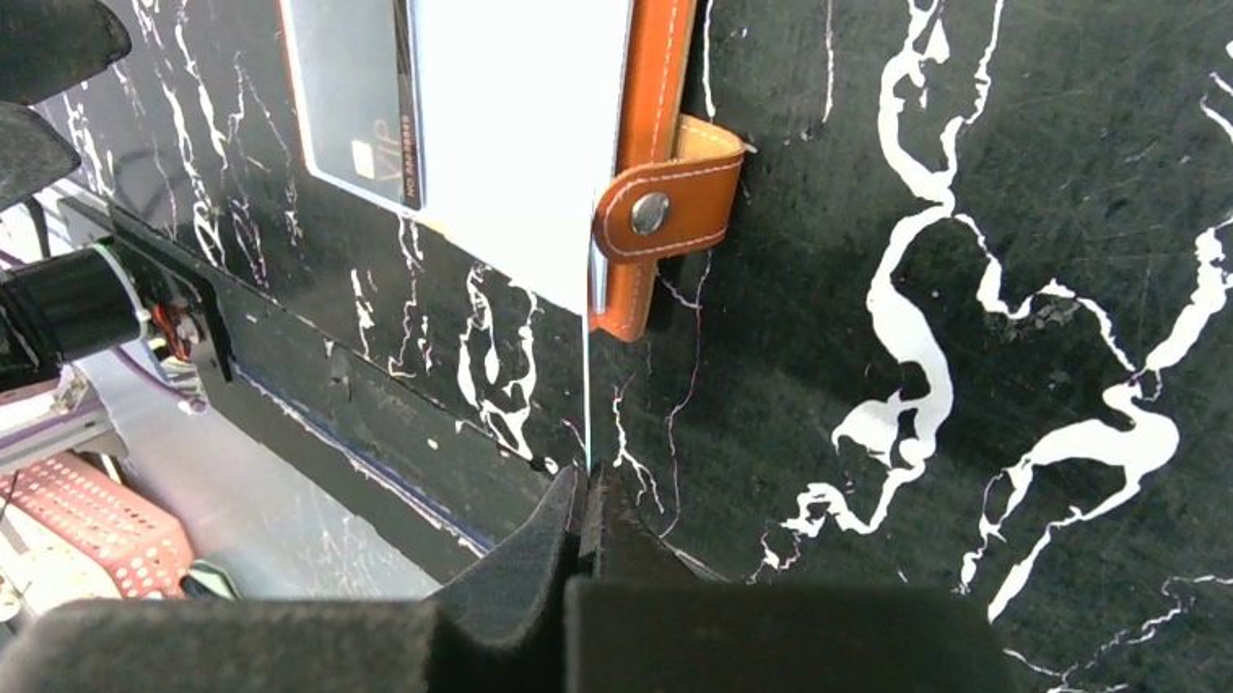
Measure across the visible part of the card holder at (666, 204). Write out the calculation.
Real span ≈ 2.9 cm
Opposite edges: (616, 162), (737, 185)
Span in the image = √((737 - 616)² + (185 - 162)²) = 123 px
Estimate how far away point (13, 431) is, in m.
0.692
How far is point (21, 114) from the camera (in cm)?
13.4
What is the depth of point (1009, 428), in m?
0.150
